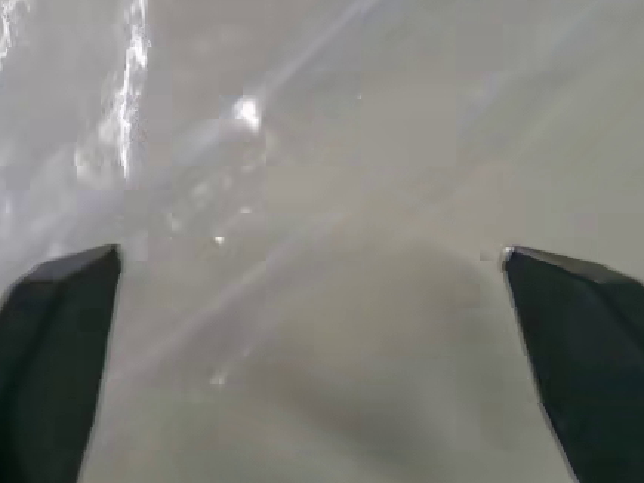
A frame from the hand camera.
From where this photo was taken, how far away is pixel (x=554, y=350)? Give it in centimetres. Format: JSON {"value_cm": 9.0}
